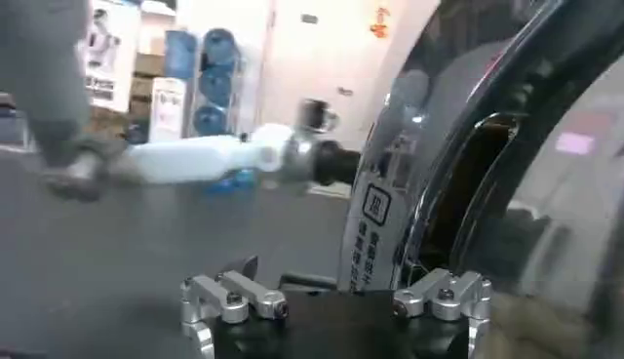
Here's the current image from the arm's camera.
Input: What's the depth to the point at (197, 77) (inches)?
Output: 99.2 in.
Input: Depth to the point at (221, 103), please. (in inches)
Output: 101.2 in.
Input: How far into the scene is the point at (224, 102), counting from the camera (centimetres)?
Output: 256.8 cm.
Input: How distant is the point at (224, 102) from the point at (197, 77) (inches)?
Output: 11.0 in.
